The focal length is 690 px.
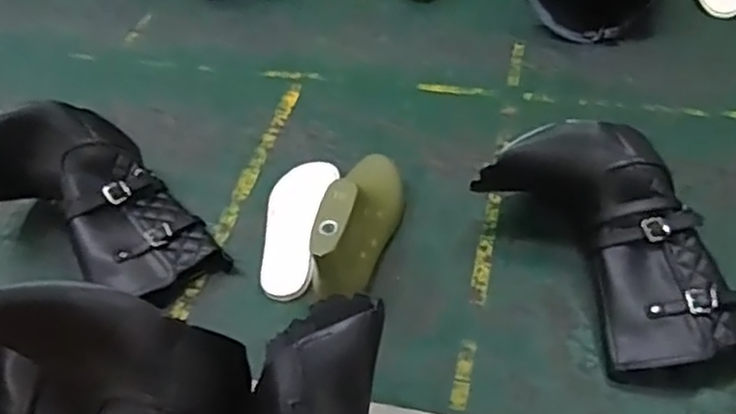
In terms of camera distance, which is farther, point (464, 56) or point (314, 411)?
point (464, 56)

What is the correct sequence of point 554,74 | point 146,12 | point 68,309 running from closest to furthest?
point 68,309 < point 554,74 < point 146,12

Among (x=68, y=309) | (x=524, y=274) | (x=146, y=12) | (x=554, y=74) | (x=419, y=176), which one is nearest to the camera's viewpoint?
(x=68, y=309)

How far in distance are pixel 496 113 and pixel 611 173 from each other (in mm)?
226

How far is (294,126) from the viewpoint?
80.4 centimetres

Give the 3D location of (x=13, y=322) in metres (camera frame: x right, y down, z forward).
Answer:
(-0.196, 0.064, 0.402)

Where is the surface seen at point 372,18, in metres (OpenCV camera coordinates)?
(0.007, -0.259, 0.947)

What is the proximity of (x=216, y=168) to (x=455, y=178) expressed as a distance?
0.868ft

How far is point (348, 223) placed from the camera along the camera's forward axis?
0.592 metres

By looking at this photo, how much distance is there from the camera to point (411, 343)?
0.599 meters

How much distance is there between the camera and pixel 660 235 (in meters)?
0.570

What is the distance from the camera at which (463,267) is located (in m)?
0.647

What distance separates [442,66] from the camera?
85.4 centimetres

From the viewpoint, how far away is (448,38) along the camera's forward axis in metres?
0.901

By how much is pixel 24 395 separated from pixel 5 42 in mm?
675

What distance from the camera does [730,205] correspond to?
0.666 m

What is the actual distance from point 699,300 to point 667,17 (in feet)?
1.586

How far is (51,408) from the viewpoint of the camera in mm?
443

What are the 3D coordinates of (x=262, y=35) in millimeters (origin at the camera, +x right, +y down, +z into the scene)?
(-142, -234, 945)

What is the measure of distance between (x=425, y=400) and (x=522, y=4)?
0.544 metres

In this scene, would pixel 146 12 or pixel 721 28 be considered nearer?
pixel 721 28

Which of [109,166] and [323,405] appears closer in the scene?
[323,405]

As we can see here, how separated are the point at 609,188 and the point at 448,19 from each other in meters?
0.439
